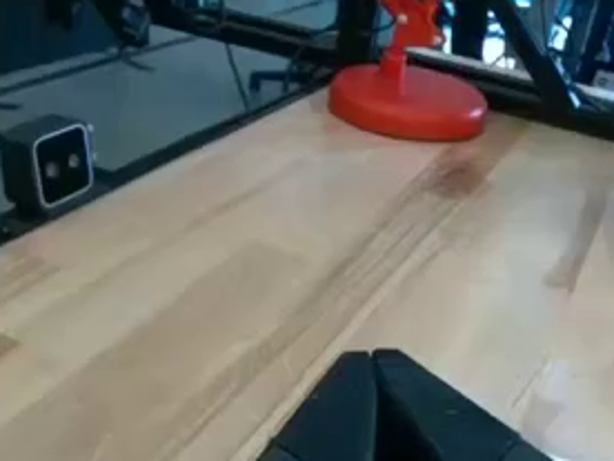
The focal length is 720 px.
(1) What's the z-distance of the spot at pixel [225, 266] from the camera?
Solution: 420 millimeters
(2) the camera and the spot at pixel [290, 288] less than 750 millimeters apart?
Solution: yes
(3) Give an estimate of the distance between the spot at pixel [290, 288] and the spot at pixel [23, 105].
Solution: 2913 millimeters
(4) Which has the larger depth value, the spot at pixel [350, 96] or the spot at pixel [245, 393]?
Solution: the spot at pixel [350, 96]
